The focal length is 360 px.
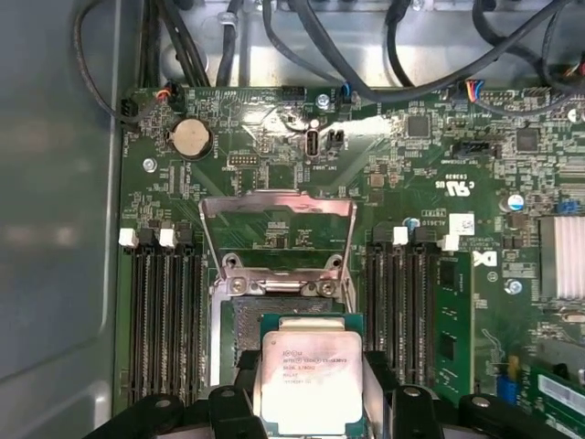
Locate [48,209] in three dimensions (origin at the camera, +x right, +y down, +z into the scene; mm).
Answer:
(-98, -6, 146)

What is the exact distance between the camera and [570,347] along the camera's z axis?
14.7cm

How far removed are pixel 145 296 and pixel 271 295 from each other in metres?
0.068

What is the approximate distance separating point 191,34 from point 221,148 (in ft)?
0.268

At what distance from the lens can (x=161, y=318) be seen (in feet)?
0.627

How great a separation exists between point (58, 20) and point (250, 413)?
169mm

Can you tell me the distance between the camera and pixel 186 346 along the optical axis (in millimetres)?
191

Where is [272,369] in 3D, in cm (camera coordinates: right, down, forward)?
(-0.7, 6.2, 15.4)

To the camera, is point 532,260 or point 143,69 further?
point 143,69

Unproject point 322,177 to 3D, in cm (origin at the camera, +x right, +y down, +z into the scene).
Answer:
(1.7, -2.5, 19.5)

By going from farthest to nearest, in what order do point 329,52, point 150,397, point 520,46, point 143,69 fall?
point 143,69, point 520,46, point 329,52, point 150,397

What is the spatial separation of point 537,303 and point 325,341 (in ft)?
0.390

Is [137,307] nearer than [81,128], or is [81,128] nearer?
[81,128]

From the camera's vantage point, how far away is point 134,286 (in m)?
0.192

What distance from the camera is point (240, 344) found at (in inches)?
7.43

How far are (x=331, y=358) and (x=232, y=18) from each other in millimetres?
195

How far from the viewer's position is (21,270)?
13.2cm

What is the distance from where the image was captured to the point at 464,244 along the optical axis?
19.1 centimetres

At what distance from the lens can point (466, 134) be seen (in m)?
0.194

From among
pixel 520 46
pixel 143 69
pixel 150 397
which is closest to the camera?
pixel 150 397

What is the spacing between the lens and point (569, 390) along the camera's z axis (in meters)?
0.142

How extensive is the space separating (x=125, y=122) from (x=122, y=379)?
134mm

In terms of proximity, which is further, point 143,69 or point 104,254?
point 143,69
